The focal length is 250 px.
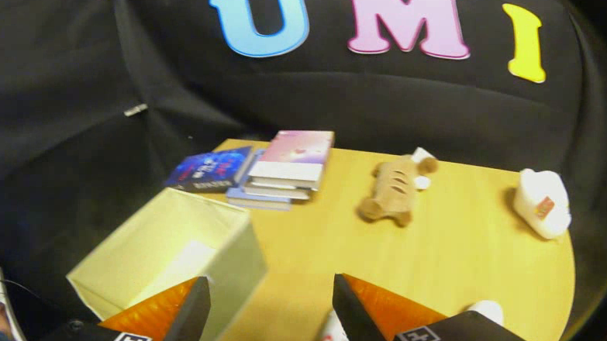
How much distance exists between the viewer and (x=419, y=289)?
36.0cm

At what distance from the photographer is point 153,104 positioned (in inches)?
39.21

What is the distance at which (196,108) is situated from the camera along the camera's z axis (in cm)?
102.1

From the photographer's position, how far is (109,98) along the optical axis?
2.698 feet

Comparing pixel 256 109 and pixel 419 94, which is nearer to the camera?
pixel 419 94

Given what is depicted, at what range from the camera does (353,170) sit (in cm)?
73.7

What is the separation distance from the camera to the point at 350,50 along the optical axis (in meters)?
0.681

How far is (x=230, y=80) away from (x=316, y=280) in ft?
2.693

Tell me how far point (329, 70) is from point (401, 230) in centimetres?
57.2

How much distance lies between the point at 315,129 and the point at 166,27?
0.786 m

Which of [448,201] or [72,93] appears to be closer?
[448,201]

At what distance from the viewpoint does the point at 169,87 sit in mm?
966

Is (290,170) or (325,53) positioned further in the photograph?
(325,53)

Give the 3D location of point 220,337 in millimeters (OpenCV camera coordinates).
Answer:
(-125, 313, 312)

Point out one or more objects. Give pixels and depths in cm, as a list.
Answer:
- open storage box (171, 253): 46.3 cm
- wooden table (467, 253): 40.2 cm
- plush toy (393, 191): 51.8 cm

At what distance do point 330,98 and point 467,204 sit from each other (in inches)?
21.81

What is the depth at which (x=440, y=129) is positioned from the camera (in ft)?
2.420

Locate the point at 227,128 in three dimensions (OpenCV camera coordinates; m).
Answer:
(-0.321, -0.210, 1.040)
